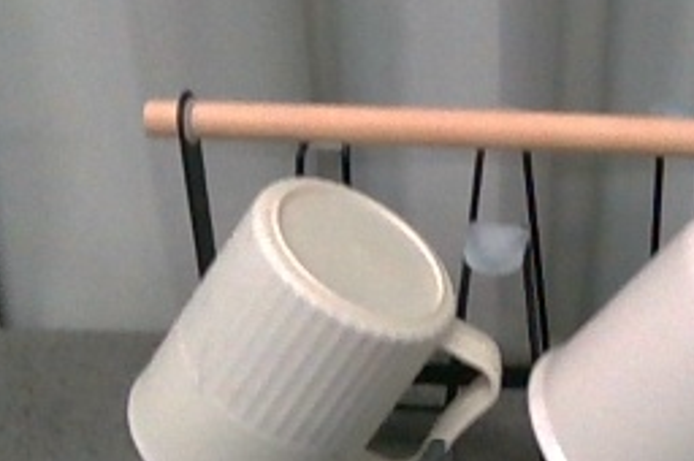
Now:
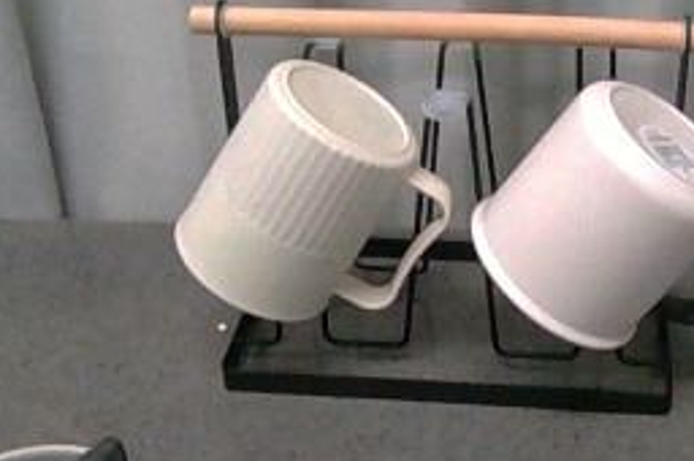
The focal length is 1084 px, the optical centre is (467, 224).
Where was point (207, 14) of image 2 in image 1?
[167, 112]
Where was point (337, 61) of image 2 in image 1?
[342, 170]
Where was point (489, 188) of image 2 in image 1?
[543, 333]
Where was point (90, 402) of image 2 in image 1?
out of view
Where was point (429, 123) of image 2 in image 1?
[472, 270]
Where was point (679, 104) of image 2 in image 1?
out of view
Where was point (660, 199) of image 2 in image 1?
out of view
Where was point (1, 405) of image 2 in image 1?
out of view
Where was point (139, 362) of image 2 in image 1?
out of view
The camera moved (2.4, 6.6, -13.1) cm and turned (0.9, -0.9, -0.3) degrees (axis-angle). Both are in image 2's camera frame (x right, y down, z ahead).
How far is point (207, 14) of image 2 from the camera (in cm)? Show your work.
In image 1: (167, 112)
Lens distortion: small
Corrected for the turn = (167, 112) rotated by (-0.9, 0.9, 0.3) degrees = (186, 128)
Parallax in y = 128 − 14 = 114 px
Pixels from centre = 128 − 224 = -96 px
Depth = (focal length × move down − pixels from centre × move ahead) ÷ parallax = (1084 × 6.6 − (-96) × (-13.1)) ÷ 114 = (7154.4 − 1257.6) ÷ 114 = 5896.8 ÷ 114 = 51.7 cm
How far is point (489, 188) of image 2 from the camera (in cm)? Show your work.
In image 1: (543, 333)
Lens distortion: small
Corrected for the turn = (543, 333) rotated by (-0.9, 0.9, 0.3) degrees = (560, 351)
Parallax in y = 351 − 188 = 163 px
Pixels from centre = 351 − 224 = 127 px
Depth = (focal length × move down − pixels from centre × move ahead) ÷ parallax = (1084 × 6.6 − 127 × (-13.1)) ÷ 163 = (7154.4 − (-1663.7)) ÷ 163 = 8818.1 ÷ 163 = 54.1 cm
